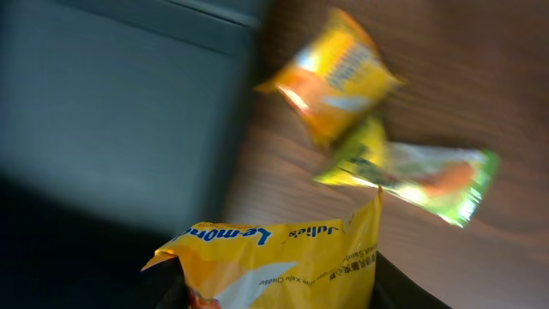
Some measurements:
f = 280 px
The point at column 158, row 87 sits 195 mm from the camera.
In camera coordinates, the point at column 428, row 150 has a depth of 191 mm.
From the viewpoint of this photo, the point at column 240, row 221 is 209 mm away.
Comparing the point at column 126, row 266 and the point at column 358, row 112, the more distant object is the point at column 126, row 266.
In this image, the depth of the point at column 213, row 82 is roughly 195 mm.
The range from the camera to the point at column 426, row 83 is 195 mm.
